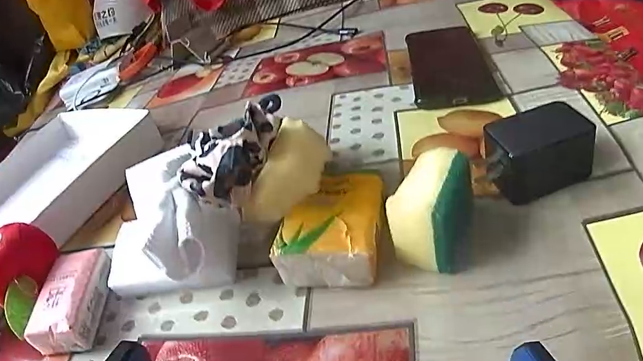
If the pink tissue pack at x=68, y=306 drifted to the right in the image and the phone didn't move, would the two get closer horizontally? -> yes
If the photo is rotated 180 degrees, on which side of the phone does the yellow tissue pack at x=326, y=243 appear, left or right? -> right
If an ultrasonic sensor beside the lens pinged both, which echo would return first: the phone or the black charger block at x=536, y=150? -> the black charger block
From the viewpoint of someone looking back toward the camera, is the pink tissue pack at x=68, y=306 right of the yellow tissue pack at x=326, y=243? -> yes
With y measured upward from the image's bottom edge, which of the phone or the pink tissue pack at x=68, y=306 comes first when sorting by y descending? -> the phone
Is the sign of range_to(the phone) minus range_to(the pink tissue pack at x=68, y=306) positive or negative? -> positive
